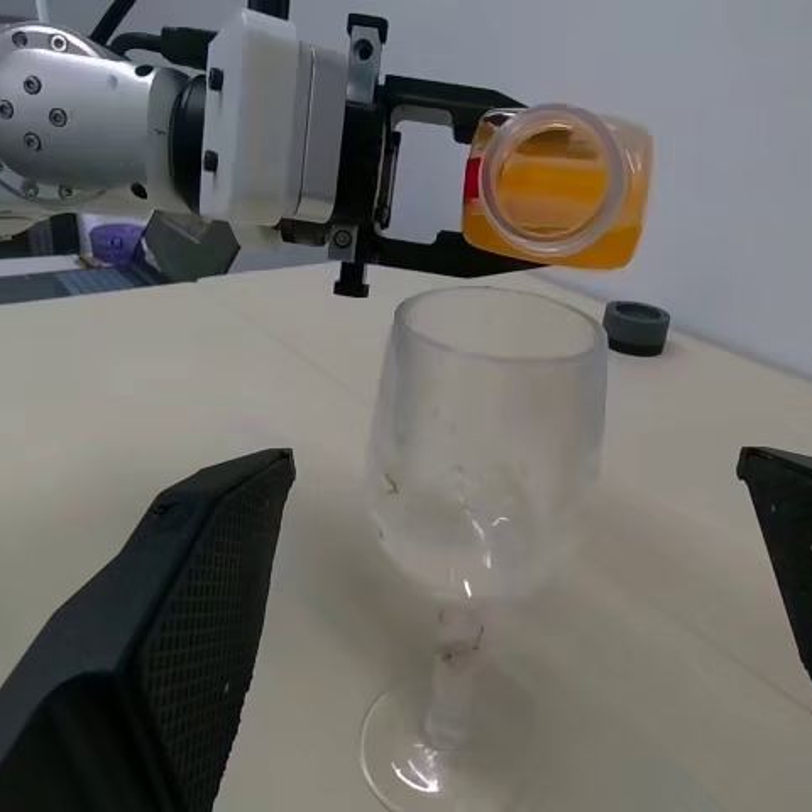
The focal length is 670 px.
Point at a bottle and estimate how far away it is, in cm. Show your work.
Pixel: (557, 173)
Opposite edges: (467, 171), (647, 197)
Span in the image = sqrt((647 - 467)^2 + (197 - 171)^2) = 182 px
Actual span: about 5.2 cm
Depth = focal length * actual span / span in the image = 670 * 5.2 / 182 = 19.1 cm
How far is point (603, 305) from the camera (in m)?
0.779
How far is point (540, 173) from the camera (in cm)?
18.6
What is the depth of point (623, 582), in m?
0.361
